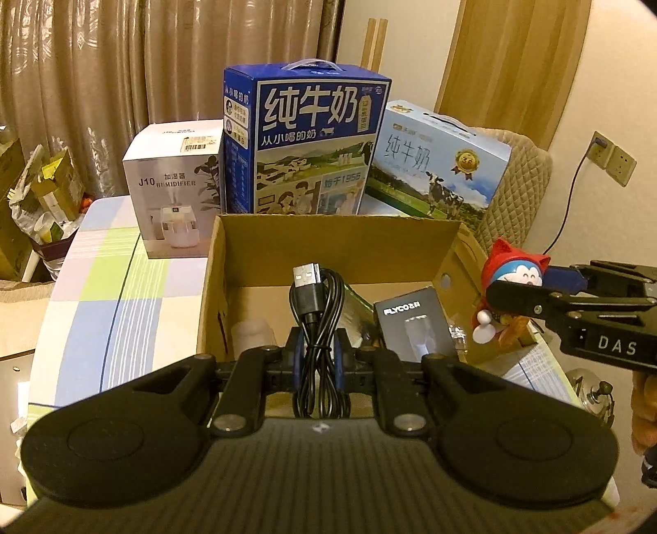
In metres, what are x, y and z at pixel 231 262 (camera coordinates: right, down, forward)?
(-0.115, 0.003, 0.388)

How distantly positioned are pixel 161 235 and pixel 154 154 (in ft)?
0.42

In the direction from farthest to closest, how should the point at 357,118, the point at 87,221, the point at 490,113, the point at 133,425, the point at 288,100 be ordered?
the point at 490,113 > the point at 87,221 > the point at 357,118 > the point at 288,100 > the point at 133,425

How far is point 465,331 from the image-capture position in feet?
1.27

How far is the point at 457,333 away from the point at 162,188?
1.454 feet

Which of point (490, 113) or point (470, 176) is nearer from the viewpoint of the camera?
point (470, 176)

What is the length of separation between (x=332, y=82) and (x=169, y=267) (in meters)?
0.35

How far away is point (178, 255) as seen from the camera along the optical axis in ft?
1.47

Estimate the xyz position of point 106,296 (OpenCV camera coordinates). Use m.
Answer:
(-0.316, 0.054, 0.373)

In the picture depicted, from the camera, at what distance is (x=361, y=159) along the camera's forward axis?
0.47 m

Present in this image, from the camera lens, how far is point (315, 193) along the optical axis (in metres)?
0.46

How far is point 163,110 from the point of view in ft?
3.63

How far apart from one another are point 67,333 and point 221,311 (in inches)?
10.08

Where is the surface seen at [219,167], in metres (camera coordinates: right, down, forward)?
(-0.128, -0.117, 0.362)

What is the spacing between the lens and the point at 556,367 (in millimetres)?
377

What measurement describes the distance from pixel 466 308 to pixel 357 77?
13.79 inches

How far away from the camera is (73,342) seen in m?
0.31

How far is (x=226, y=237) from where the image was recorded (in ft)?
1.17

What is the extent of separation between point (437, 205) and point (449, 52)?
1.147ft

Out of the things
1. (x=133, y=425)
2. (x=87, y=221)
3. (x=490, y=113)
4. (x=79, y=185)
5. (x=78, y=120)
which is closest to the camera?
(x=133, y=425)

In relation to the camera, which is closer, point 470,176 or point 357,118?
point 357,118

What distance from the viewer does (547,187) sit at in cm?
78.3

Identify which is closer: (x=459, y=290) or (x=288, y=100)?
(x=288, y=100)
